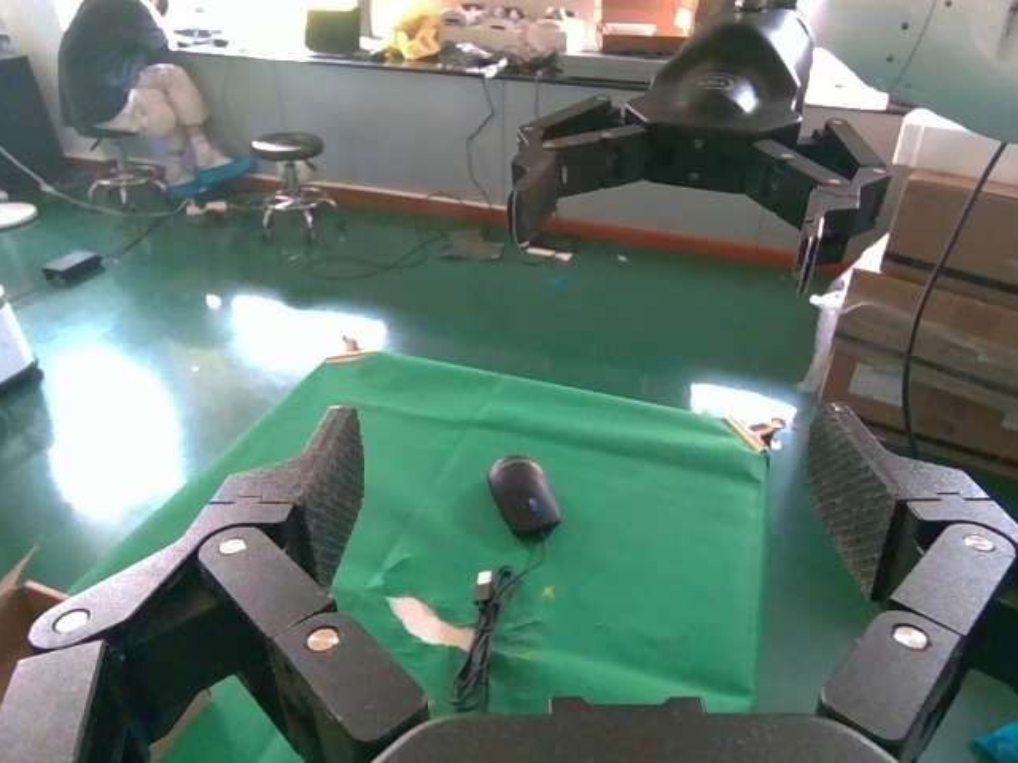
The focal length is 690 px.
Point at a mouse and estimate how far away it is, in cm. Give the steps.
Position in the image: (524, 495)
Edges: (507, 458), (543, 538)
Size in the image = sqrt((543 - 507)^2 + (538 - 458)^2) = 88 px
Actual size: about 9.2 cm
Distance from the camera = focal length * actual size / size in the image = 690 * 9.2 / 88 = 72.1 cm
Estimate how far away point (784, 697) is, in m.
1.417
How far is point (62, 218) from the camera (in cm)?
373.4
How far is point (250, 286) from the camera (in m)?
3.154
